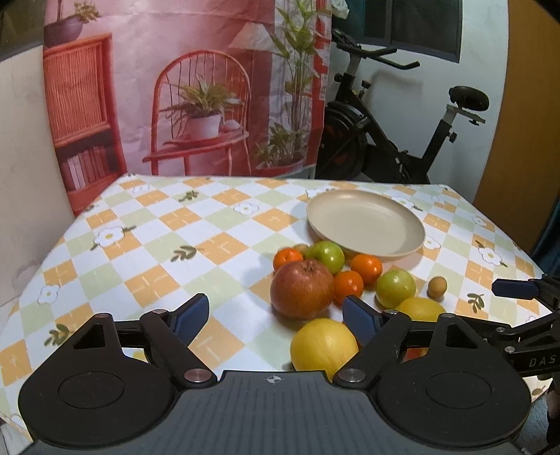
**Find a yellow fruit. Give the pixel, then the depth in centimeters.**
324,345, 18.4 cm

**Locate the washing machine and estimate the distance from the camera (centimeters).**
Washing machine not found.

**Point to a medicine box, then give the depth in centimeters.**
Medicine box not visible.

**Distance of the checked tablecloth at 147,245 from the lens?**
35.0 cm.

**Where in the image can you see a red apple?**
302,289

